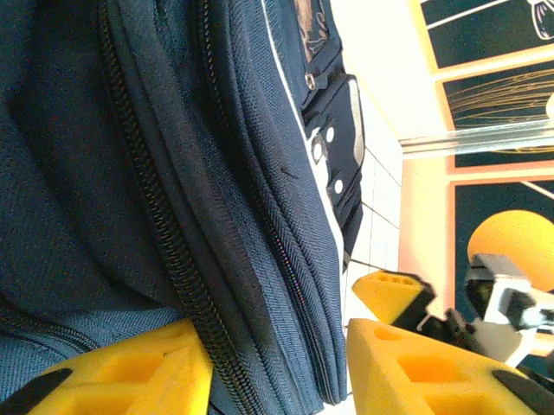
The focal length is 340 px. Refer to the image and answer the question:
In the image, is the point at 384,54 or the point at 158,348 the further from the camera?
the point at 384,54

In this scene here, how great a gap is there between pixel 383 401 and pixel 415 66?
62.3cm

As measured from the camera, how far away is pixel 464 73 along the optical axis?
588 millimetres

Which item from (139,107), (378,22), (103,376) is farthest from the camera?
(378,22)

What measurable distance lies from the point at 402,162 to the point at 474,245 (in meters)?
0.24

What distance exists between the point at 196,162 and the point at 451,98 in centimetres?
71.4

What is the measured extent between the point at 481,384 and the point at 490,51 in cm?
62.7

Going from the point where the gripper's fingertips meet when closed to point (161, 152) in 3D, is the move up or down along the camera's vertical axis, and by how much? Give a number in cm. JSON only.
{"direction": "up", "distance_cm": 4.9}

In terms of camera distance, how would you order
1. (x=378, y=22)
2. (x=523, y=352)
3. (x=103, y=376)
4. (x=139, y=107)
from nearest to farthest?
1. (x=103, y=376)
2. (x=139, y=107)
3. (x=523, y=352)
4. (x=378, y=22)

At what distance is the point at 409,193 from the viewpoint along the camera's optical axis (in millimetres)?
849

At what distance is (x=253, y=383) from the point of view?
81mm

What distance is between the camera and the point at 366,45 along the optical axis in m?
0.54

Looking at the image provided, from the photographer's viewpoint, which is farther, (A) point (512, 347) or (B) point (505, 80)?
(B) point (505, 80)

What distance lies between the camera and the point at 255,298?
7.9 centimetres

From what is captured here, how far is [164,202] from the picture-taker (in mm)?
90

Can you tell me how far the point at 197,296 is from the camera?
0.253ft

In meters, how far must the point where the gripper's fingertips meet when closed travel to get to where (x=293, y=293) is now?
0.01

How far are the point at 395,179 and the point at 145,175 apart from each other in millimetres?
736

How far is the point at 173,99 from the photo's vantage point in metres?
0.09

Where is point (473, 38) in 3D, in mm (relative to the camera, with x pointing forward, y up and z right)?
(510, 258, 298)

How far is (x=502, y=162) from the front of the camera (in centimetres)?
76.1

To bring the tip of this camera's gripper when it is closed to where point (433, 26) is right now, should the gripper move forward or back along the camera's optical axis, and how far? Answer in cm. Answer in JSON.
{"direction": "forward", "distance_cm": 40.0}

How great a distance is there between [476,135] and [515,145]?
0.08 m

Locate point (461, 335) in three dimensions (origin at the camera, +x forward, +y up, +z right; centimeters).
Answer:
(28.0, -10.4, 15.4)

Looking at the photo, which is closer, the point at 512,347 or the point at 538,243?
the point at 512,347

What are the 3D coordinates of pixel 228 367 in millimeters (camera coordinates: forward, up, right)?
(78, -36, -11)

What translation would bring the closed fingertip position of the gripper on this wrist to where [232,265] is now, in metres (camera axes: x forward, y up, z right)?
(-0.017, 0.022, -0.011)
